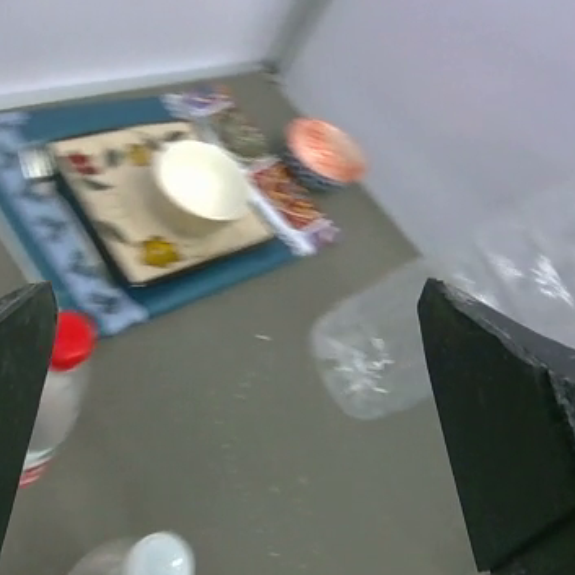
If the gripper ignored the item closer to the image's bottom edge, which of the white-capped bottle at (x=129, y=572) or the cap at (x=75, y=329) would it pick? the cap
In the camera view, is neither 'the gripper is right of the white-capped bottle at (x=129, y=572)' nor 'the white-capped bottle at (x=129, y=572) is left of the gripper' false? yes
